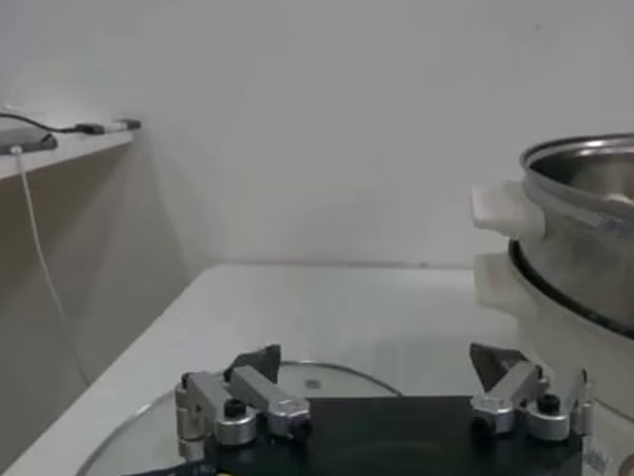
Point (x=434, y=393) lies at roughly 43.1 cm from the camera.
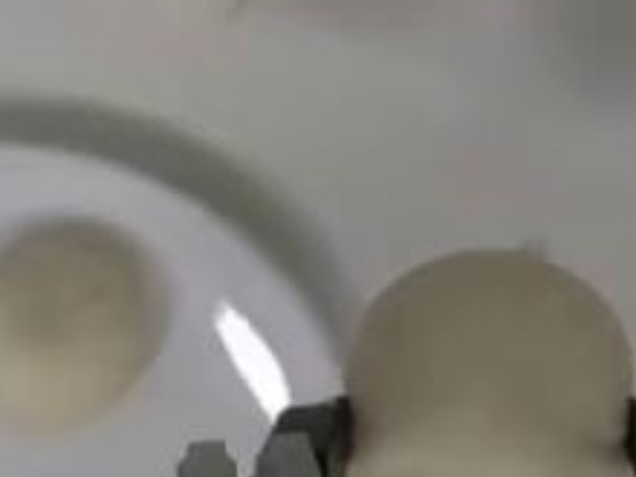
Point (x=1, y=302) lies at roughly 46.3 cm from the camera.
